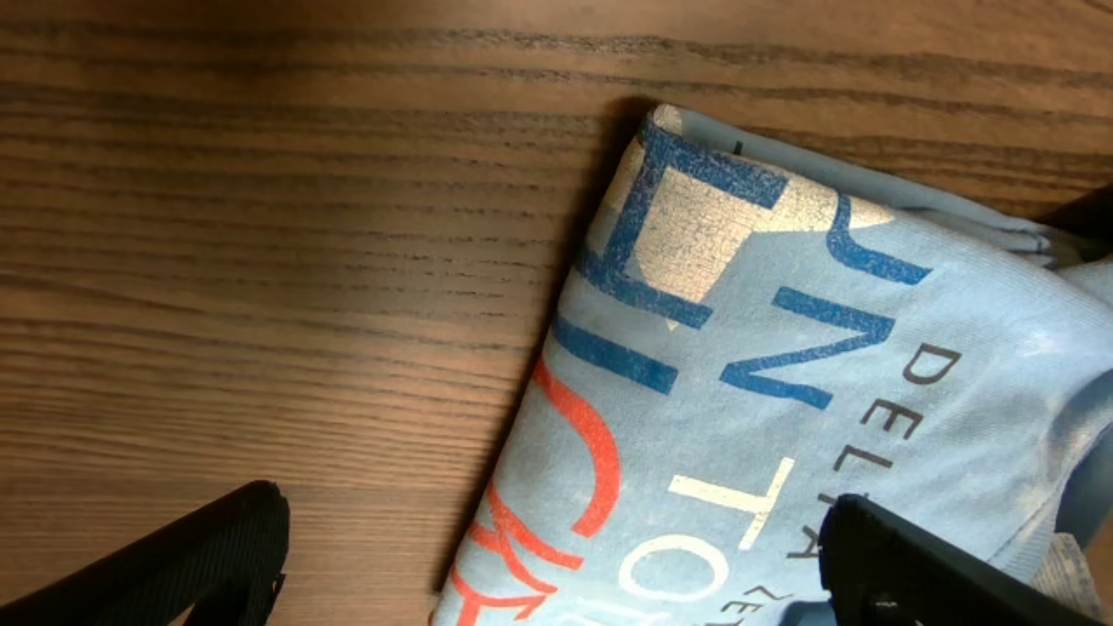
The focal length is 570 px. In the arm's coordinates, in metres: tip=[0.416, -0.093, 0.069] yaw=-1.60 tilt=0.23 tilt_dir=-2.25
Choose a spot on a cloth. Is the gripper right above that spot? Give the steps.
Cloth: at (813, 348)
Going straight down, the gripper lands at: (505, 284)
Error right in the image ≈ 0.076 m
Error up in the image ≈ -0.007 m
Image right, in the arm's axes = (cos(yaw), sin(yaw)) = (cos(-1.60), sin(-1.60)) = (-0.029, -1.000)
Image up, in the arm's axes = (-sin(yaw), cos(yaw)) = (1.000, -0.029)
Move = error right × image right + error up × image up = 0.076 × (-0.029, -1.000) + (-0.007) × (1.000, -0.029) = (-0.009, -0.076) m
Goal = tip + move = (0.416, -0.093) + (-0.009, -0.076) = (0.407, -0.169) m
Distance to move = √((-0.009)² + (-0.076)²) = 0.077 m
Lined up (within 0.02 m)? 0.077 ≥ 0.02, so no
